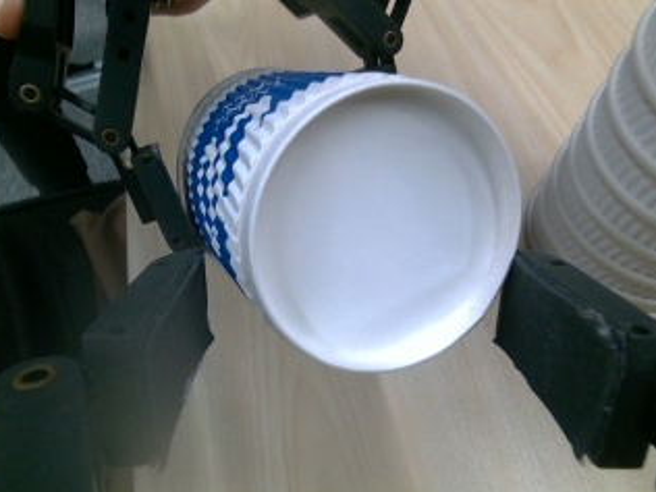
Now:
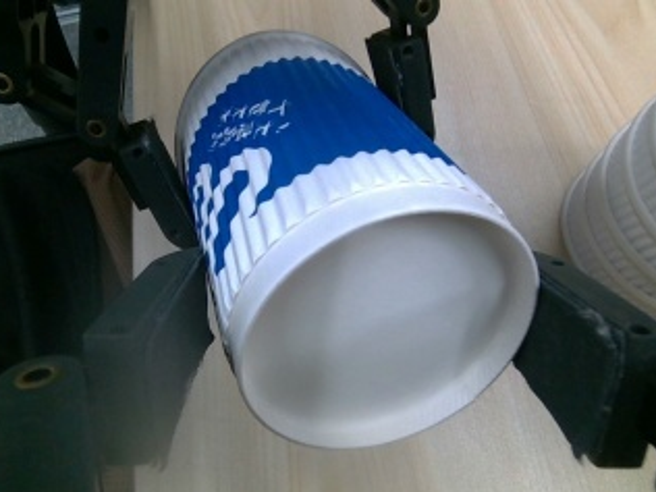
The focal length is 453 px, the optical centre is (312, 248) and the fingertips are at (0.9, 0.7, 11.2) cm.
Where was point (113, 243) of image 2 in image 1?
[108, 286]
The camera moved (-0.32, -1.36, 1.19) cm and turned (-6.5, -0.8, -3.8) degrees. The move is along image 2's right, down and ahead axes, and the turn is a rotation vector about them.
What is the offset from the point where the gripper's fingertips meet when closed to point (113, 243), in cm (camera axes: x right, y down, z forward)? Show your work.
Match in image 1: (108, 286)
Lens distortion: small
With the camera's turn undone = (108, 286) rotated by (6.5, 0.8, 3.8) degrees = (115, 221)
Shift in y = 221 − 243 = -22 px
Pixels from centre = 221 − 248 = -27 px
Depth = (focal length × move down − pixels from centre × move ahead) / shift = (453 × (-1.36) − (-27) × 1.19) / (-22) = (-616.08 − (-32.13)) / (-22) = -583.95 / (-22) = 26.5 cm
Right of the camera = (x − centre x) × depth / focal length = (113 − 312) × 26.5 / 453 = -11.6 cm
Down from the camera = (y − centre y) × depth / focal length = (243 − 248) × 26.5 / 453 = -0.3 cm
Offset = (right, down, depth) − fingertips = (-11.6, -0.3, 26.5) − (0.9, 0.7, 11.2) = (-12.5, -1.0, 15.3) cm
Would closing now pinch that exact spot? no
